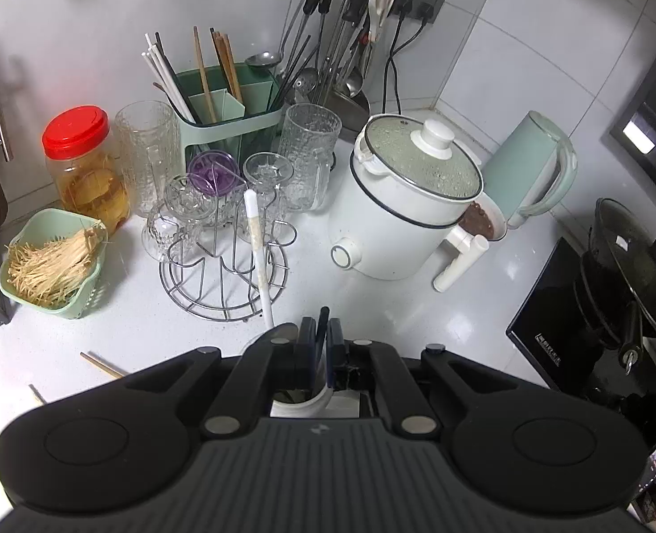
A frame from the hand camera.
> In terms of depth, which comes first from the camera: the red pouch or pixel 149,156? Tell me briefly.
There isn't a red pouch in this view.
